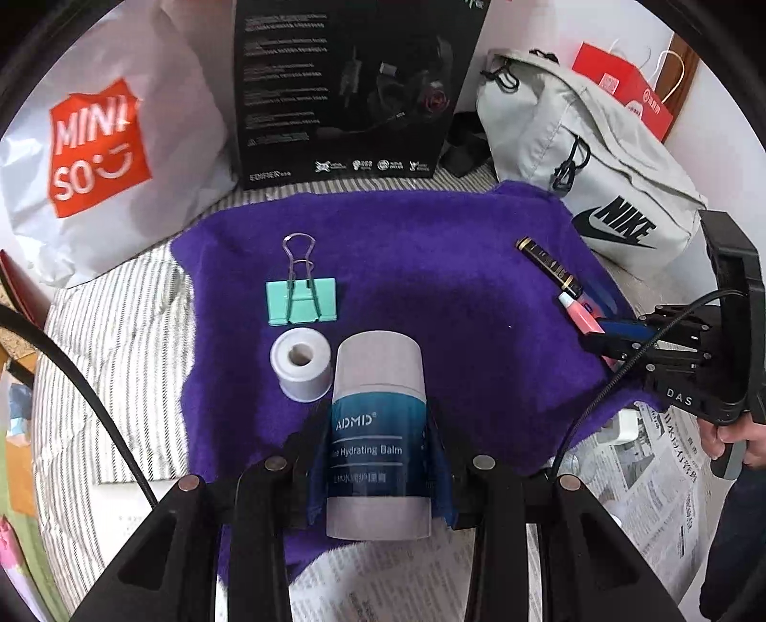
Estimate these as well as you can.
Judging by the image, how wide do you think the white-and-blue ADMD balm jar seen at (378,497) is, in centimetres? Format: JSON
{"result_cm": 3.2}

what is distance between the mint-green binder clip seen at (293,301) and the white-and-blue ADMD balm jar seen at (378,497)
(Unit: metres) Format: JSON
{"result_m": 0.123}

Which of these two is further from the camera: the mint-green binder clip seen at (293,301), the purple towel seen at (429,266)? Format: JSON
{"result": "purple towel"}

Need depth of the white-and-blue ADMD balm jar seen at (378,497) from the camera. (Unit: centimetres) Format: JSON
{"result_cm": 8.0}

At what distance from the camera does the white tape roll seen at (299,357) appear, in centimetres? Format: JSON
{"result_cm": 14.0}

